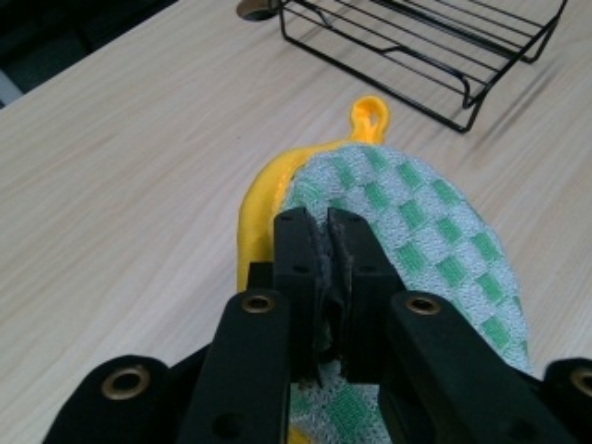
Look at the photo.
(1) Estimate, in the real 3D scene, the distance from the spot at pixel (x=467, y=156) to the pot holder @ (x=407, y=213).
[A] 33.0 cm
[B] 18.2 cm
[C] 10.1 cm
[D] 5.6 cm
Solution: [B] 18.2 cm
(2) From where this photo was taken, how far away is the pot holder @ (x=407, y=213)?
[A] 25.3 cm
[B] 14.8 cm
Solution: [B] 14.8 cm
(3) Please determine how far apart the spot at pixel (x=156, y=335) and the spot at pixel (x=419, y=282) are.
[A] 8.7 cm
[B] 35.8 cm
[C] 17.6 cm
[D] 72.8 cm
Solution: [C] 17.6 cm
(4) What is the depth value of the spot at pixel (x=419, y=282)?
[A] 13.2 cm
[B] 7.8 cm
Solution: [A] 13.2 cm
(5) is the spot at pixel (x=156, y=335) further away than 10 cm from cam
[A] Yes
[B] No
Solution: [A] Yes
(6) How much distance lies between the spot at pixel (x=191, y=197) and the spot at pixel (x=24, y=315), point to point?
[A] 24.5 cm
[B] 44.7 cm
[C] 13.4 cm
[D] 81.7 cm
Solution: [C] 13.4 cm
